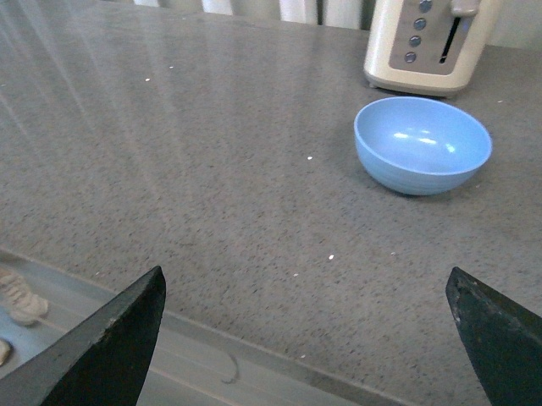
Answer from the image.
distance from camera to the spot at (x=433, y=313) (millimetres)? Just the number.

265

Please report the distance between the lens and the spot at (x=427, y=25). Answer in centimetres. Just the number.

41.8

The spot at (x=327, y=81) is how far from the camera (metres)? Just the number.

0.546

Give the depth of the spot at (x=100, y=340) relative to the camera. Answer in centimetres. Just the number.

6.9

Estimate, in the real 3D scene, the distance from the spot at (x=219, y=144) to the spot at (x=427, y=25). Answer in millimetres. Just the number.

300

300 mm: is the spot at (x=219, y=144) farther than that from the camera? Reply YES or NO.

YES

